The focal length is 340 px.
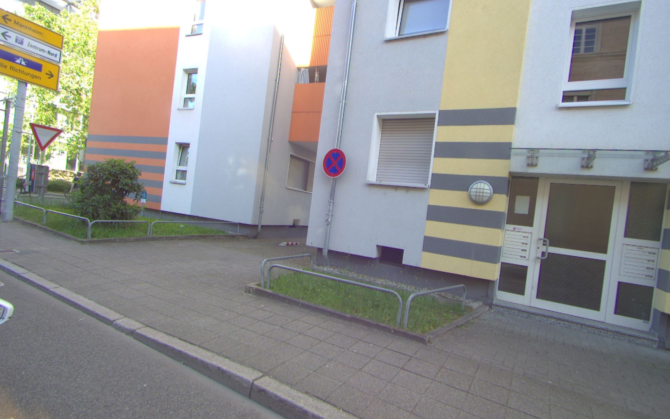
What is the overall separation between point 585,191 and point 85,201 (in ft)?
37.9

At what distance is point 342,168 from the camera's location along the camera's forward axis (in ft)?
23.0

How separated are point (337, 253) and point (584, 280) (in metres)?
4.34

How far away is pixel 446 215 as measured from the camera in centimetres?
613

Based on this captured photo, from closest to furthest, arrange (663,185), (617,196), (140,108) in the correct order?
1. (663,185)
2. (617,196)
3. (140,108)

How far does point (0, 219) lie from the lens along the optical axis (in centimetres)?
1016

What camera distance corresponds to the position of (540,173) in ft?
18.0

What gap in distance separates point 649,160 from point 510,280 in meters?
2.53

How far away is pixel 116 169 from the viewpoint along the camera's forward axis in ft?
29.5

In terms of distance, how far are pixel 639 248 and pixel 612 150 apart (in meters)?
1.81

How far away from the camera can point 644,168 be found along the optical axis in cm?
485

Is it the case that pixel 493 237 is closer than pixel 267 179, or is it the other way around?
pixel 493 237

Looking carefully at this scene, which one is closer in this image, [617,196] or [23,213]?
[617,196]

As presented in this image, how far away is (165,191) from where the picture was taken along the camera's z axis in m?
13.7

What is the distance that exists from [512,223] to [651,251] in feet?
6.13

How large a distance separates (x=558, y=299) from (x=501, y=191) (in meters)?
1.92

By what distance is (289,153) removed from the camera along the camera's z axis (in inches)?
527

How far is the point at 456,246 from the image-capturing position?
601cm

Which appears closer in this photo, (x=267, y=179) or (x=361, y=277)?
(x=361, y=277)

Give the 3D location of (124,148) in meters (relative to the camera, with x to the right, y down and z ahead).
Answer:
(-9.15, -2.90, 14.85)

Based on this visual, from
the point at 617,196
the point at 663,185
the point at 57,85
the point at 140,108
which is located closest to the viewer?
the point at 663,185

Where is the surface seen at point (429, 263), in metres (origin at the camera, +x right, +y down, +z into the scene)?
(1.68, 0.77, 6.26)

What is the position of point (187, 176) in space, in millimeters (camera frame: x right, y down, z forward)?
(-5717, -1576, 13196)
